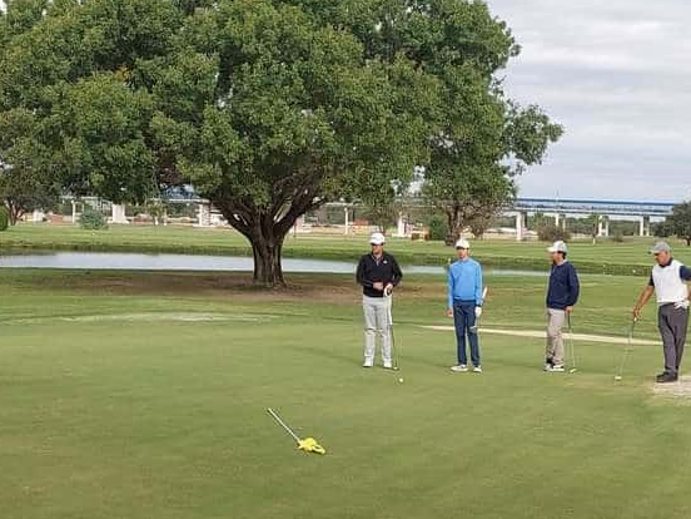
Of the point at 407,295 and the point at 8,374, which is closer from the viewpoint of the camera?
the point at 8,374

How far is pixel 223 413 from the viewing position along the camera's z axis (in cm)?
1570

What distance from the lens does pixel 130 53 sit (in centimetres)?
4574

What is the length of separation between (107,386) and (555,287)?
785 cm

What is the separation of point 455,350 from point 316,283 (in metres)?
29.3

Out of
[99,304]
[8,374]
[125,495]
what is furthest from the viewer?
[99,304]

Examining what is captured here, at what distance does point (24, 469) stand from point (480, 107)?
3931 centimetres

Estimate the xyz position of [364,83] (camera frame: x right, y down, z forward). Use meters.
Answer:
(0.62, -5.64, 43.60)

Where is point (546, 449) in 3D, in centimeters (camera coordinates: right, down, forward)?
(204, 193, 1401)

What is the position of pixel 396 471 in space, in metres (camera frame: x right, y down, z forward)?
(0.46, 1.95, 12.58)

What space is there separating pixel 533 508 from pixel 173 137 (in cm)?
3150

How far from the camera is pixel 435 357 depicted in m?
23.8

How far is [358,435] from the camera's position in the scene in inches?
577

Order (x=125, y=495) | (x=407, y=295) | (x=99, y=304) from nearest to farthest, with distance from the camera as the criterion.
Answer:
(x=125, y=495), (x=99, y=304), (x=407, y=295)

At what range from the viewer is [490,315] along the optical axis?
41.2 meters

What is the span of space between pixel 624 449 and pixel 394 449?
2392mm

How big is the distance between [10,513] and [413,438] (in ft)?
17.7

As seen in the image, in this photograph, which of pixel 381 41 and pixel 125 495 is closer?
pixel 125 495

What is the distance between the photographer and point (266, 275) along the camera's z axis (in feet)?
167

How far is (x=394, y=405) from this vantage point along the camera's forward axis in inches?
674

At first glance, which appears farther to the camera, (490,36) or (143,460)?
(490,36)

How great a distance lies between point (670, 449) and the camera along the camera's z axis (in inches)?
560

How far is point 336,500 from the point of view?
36.8 feet
